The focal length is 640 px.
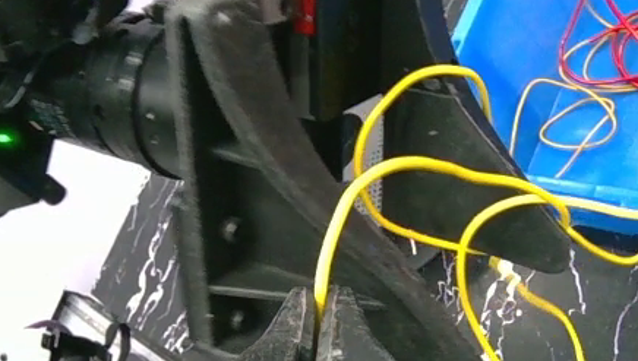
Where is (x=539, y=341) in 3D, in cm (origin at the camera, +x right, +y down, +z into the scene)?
(13.8, 10.1, 38.4)

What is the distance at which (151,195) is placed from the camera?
2.732ft

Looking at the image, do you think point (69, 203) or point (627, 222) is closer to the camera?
point (627, 222)

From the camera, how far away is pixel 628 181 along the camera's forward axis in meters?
0.386

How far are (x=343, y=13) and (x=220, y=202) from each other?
0.079 metres

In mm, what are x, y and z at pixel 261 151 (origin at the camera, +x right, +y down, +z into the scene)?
(-13, -7, 150)

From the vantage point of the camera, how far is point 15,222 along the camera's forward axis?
0.815 metres

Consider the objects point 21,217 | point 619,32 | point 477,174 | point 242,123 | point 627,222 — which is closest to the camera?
point 242,123

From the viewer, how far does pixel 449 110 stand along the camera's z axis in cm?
22.3

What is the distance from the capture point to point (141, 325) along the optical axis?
2.344 feet

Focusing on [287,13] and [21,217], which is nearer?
[287,13]

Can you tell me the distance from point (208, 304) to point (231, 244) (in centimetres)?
1.8

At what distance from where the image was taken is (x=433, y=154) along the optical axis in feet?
0.759

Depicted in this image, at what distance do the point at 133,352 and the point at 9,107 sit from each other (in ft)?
1.687

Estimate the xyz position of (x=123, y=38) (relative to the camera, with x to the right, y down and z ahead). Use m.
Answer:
(-0.064, -0.047, 0.218)

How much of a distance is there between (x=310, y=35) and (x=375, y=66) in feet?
0.125

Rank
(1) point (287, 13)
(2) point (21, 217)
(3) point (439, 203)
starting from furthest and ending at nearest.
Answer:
(2) point (21, 217)
(3) point (439, 203)
(1) point (287, 13)

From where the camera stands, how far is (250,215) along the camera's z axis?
0.173 metres

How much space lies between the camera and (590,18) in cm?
45.1

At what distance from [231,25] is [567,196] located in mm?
262

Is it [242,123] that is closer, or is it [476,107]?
[242,123]

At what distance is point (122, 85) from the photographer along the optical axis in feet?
0.700

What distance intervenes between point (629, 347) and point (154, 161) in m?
0.281
